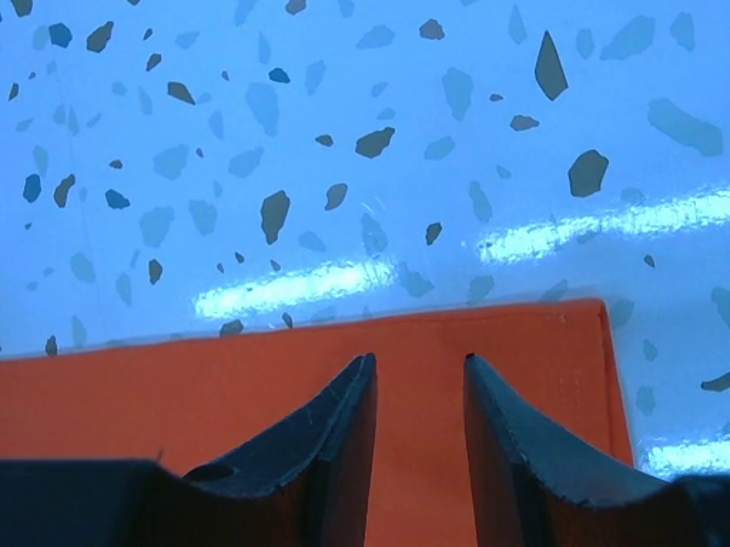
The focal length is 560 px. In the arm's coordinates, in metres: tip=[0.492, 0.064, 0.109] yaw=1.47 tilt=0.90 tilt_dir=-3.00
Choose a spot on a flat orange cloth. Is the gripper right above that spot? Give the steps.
Flat orange cloth: at (418, 493)
Where the gripper would land: (483, 342)
Offset right in the image ≈ -0.029 m
Offset up in the image ≈ -0.068 m
Image right, in the arm's axes = (cos(yaw), sin(yaw)) = (cos(1.47), sin(1.47)) = (0.101, 0.995)
Image up, in the arm's axes = (-sin(yaw), cos(yaw)) = (-0.995, 0.101)
Move = offset right · image right + offset up · image up = -0.029 · (0.101, 0.995) + (-0.068) · (-0.995, 0.101) = (0.065, -0.036) m
Target = tip + move = (0.492, 0.064) + (0.065, -0.036) = (0.557, 0.028) m
Length of the move = √(0.065² + (-0.036)²) = 0.074 m
Lined up (within 0.02 m)? 0.074 ≥ 0.02, so no
